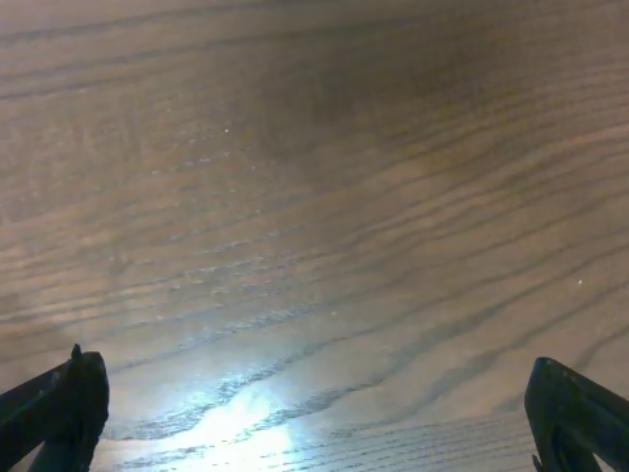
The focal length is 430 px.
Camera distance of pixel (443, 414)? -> Around 0.204 m
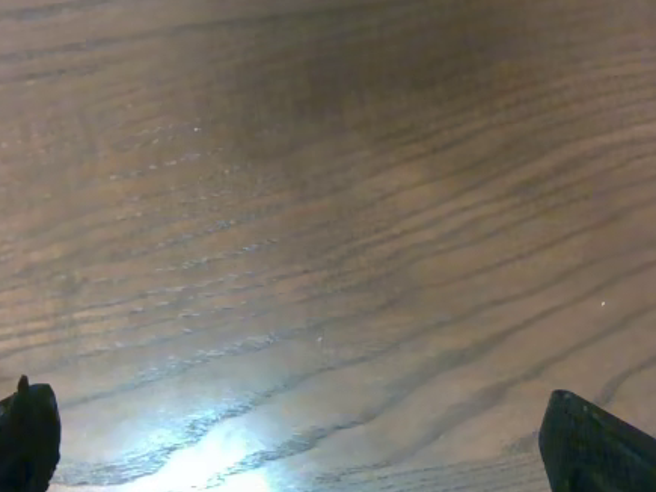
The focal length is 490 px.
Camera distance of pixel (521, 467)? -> Around 0.206 m
